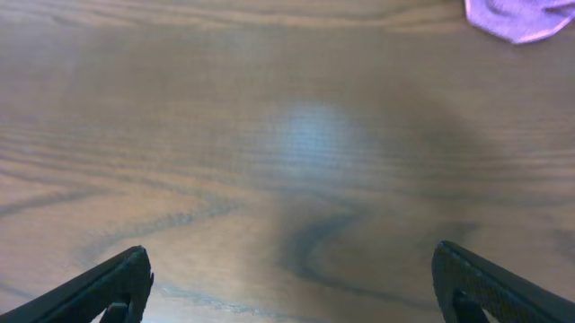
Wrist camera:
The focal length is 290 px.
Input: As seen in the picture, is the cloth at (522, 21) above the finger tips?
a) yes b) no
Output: a)
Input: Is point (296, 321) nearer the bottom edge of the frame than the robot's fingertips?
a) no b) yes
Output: b)
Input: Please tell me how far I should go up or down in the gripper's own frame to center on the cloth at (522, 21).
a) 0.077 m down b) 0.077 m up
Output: b)
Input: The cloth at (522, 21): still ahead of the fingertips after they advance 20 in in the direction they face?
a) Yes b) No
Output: b)
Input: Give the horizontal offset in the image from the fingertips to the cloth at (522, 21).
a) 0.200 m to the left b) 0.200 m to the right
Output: b)
